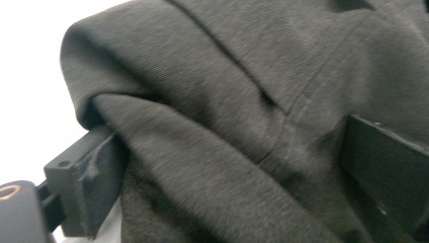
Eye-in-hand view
Q1. How far into the scene is the garment seen at (202, 60), counting from the camera?
A1. About 3.2 inches

Q2. Quick one: depth of the point at (231, 47)?
A2. About 3.4 inches

Q3. the depth at the point at (254, 196)?
A3. About 2.8 inches

Q4. How far is the point at (332, 94) from where the picture was taken?
A4. About 3.5 inches

Q5. Where along the depth axis is the point at (96, 29), counting from the camera?
A5. About 3.0 inches

